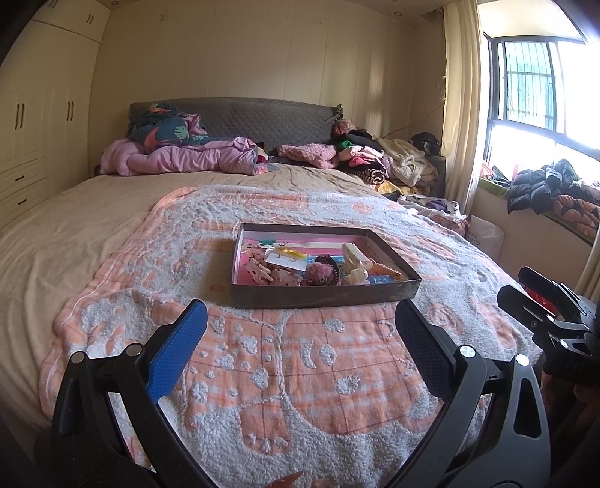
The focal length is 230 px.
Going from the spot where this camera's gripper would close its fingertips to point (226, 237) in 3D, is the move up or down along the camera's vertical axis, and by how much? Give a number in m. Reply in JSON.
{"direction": "up", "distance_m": 0.039}

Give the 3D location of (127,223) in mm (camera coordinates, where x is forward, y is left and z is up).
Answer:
(508, 473, 41)

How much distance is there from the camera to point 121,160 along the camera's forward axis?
1.126 m

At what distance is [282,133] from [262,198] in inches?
58.10

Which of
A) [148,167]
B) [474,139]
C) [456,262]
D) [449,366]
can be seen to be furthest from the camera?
[474,139]

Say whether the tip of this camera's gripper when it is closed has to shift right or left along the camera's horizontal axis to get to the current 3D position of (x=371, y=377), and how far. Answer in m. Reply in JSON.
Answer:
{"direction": "right", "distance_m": 0.082}

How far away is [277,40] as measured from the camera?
175.1 cm

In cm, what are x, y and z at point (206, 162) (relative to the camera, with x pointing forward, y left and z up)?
(128.9, 57.4, 46.8)

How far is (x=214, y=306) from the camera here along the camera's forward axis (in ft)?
0.939

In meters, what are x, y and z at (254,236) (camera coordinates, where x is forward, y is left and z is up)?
(0.496, 0.096, 0.005)

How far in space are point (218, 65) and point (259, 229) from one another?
2274mm

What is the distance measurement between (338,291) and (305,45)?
8.574 ft

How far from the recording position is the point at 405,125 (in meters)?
2.354

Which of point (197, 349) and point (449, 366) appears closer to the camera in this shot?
point (449, 366)

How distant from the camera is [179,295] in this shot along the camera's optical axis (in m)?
0.297

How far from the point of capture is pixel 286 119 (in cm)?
198.4

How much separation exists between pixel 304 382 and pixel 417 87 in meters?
2.957

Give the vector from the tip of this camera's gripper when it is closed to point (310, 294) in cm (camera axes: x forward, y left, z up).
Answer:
(17.7, -1.6, -4.1)

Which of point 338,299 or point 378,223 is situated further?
point 378,223

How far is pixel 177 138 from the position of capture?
48.42 inches

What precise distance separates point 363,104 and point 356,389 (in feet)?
8.861

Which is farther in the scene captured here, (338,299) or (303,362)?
(338,299)

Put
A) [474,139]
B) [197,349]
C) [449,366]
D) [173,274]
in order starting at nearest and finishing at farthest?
[449,366] < [197,349] < [173,274] < [474,139]

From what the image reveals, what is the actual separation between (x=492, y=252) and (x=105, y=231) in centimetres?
216.8

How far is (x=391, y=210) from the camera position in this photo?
88.7cm

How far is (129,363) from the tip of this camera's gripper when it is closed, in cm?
9.6

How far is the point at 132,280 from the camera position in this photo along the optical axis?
312mm
